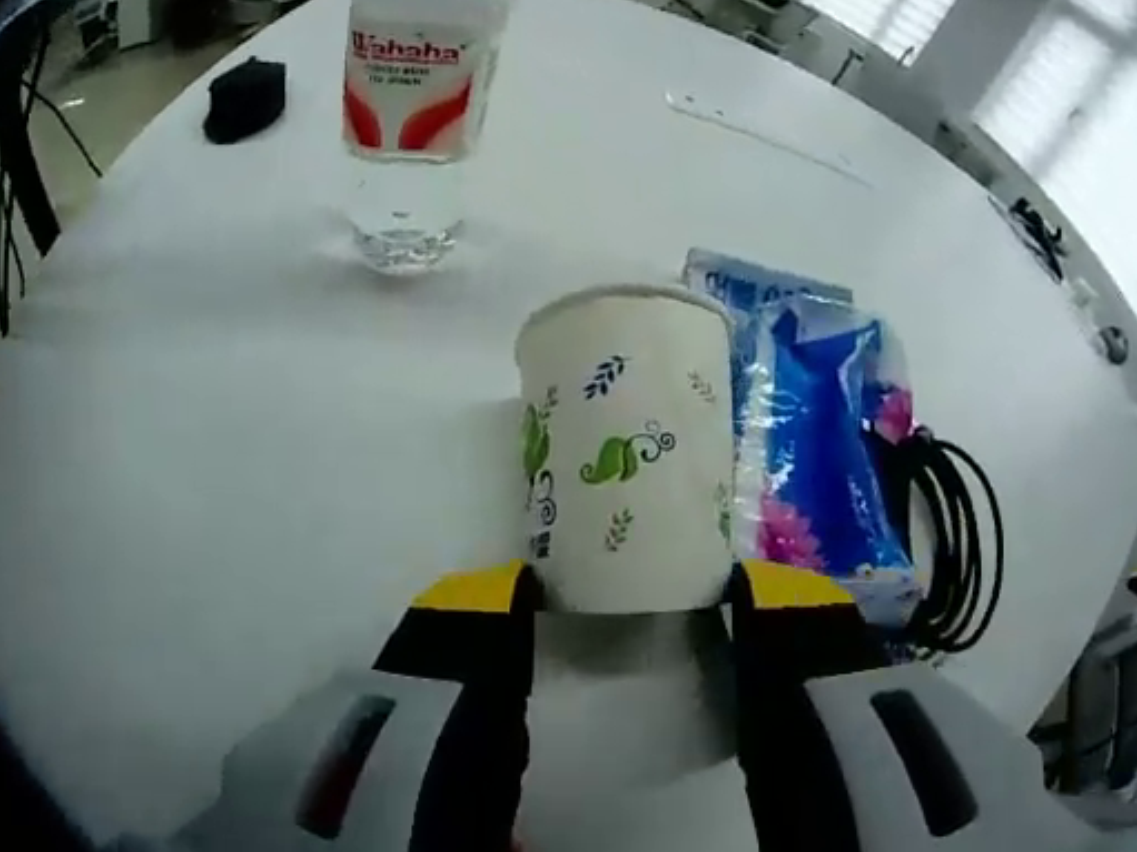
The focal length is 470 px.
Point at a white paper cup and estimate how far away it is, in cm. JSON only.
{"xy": [628, 446], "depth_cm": 10.4}
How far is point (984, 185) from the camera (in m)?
2.012
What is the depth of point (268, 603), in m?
0.097
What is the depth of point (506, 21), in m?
0.120
